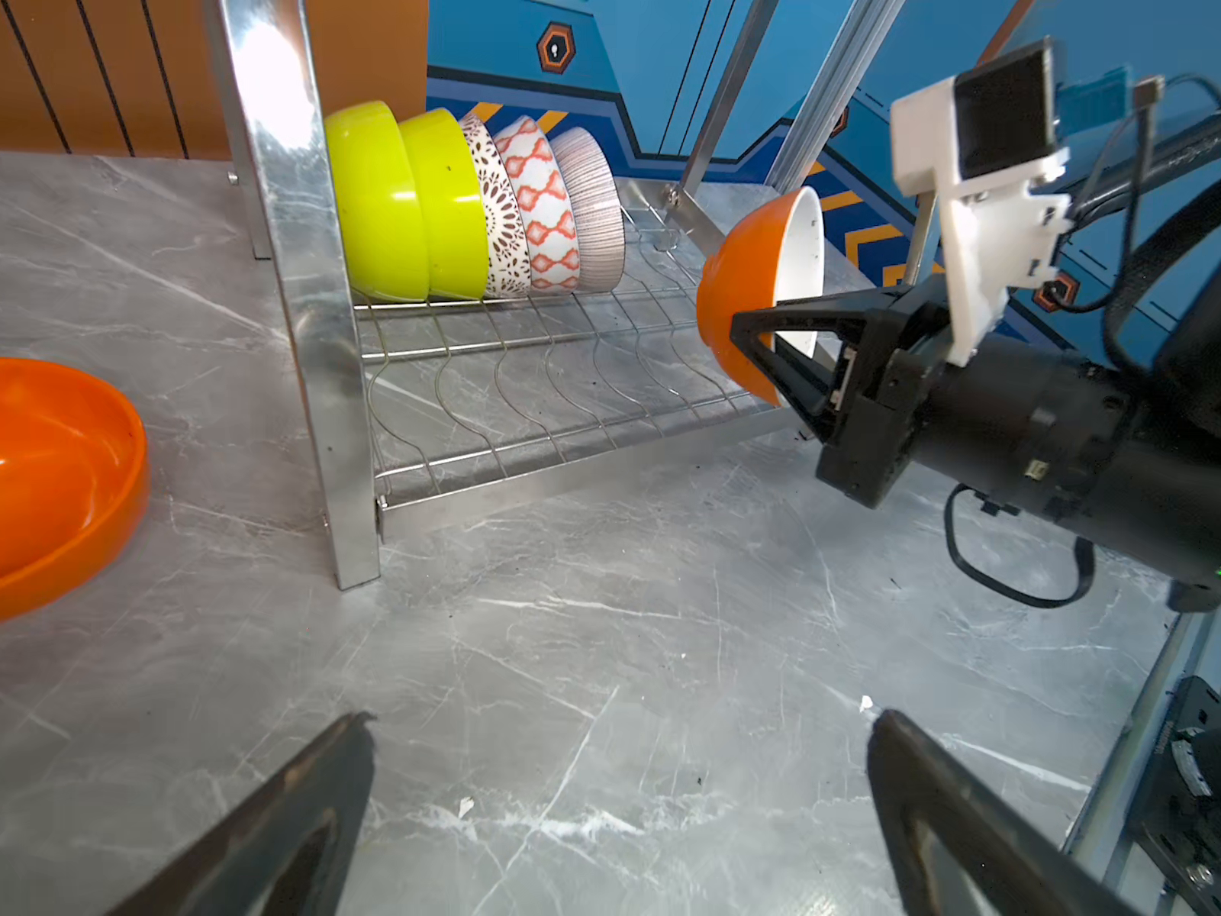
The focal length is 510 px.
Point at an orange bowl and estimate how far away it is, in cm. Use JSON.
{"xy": [27, 456], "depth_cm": 22.9}
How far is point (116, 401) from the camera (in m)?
0.227
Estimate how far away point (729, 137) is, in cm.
75.9
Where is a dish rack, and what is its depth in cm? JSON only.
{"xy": [475, 408], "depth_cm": 36.6}
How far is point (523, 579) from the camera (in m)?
0.304
